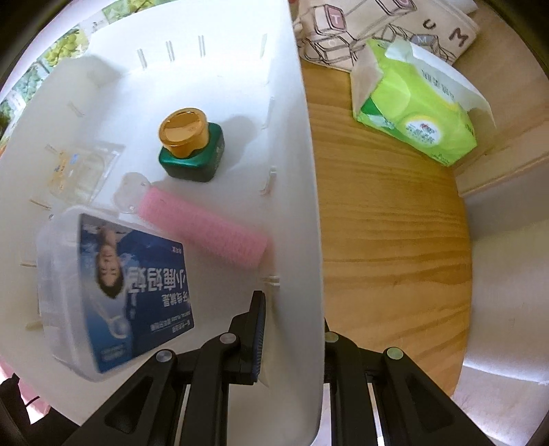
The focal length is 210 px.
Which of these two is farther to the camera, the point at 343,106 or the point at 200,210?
the point at 343,106

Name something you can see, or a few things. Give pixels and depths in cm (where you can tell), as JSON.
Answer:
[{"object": "pink roll", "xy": [206, 226], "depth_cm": 12.0}, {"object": "clear packet", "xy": [82, 164]}, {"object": "gold lid", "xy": [188, 147], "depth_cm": 10.7}, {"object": "green tissue pack", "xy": [415, 103], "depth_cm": 12.1}, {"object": "lettered bag", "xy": [377, 27]}, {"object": "white bin", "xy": [294, 137]}]

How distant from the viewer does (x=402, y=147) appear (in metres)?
0.176

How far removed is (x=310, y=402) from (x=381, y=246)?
0.132 metres

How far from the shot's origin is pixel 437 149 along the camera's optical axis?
15.9 centimetres

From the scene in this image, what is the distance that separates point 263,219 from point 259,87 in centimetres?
13.2

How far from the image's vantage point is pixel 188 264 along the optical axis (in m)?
0.132

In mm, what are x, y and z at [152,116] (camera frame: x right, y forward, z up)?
(-116, 145, 116)

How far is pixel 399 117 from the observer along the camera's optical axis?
142 millimetres

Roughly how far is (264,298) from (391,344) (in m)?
0.123

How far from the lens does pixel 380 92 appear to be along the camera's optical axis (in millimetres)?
124

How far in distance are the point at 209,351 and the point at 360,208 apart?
144 mm

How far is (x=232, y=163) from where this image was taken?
0.481 ft

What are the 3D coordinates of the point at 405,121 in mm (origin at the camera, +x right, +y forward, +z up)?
(116, 145, 109)

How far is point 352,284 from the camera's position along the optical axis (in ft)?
0.486

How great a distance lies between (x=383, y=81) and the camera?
11.4 cm

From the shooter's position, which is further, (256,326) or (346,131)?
(346,131)

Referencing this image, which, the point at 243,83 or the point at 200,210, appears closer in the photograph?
the point at 200,210
